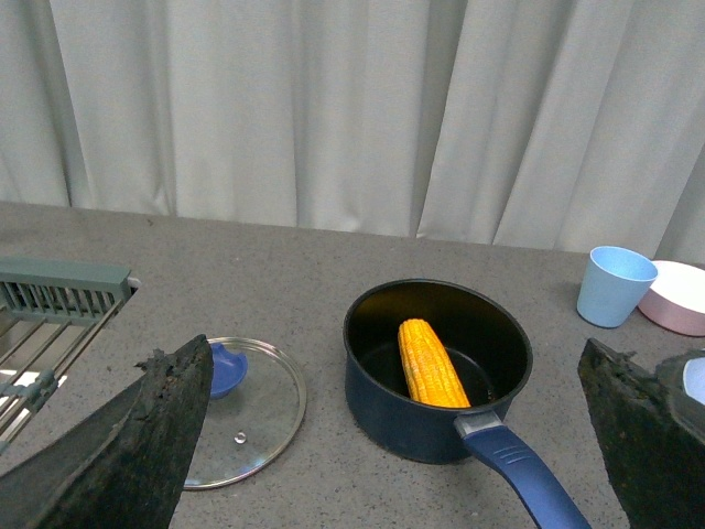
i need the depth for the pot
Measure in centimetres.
approximately 35.1 cm
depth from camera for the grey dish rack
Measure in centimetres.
approximately 62.7 cm
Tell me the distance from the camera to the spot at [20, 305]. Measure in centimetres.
approximately 63.3 cm
